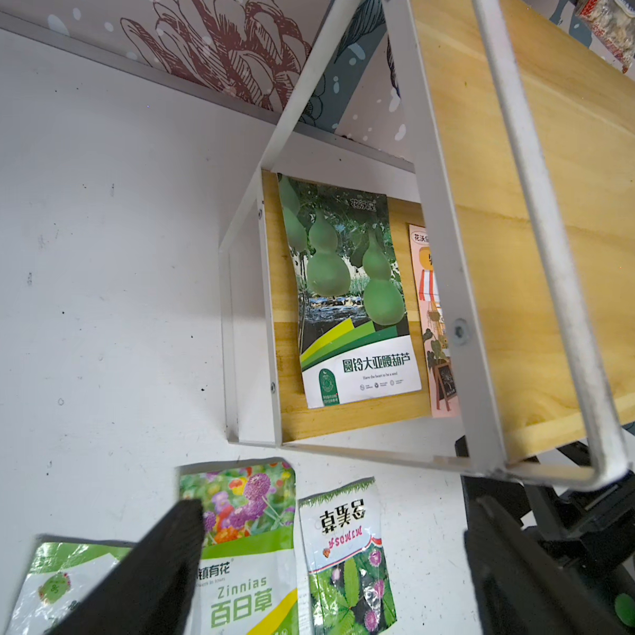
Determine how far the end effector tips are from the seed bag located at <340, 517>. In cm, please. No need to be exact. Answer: 36 centimeters
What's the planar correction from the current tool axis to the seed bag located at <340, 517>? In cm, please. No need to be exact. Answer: right: 1 centimeter and down: 30 centimeters
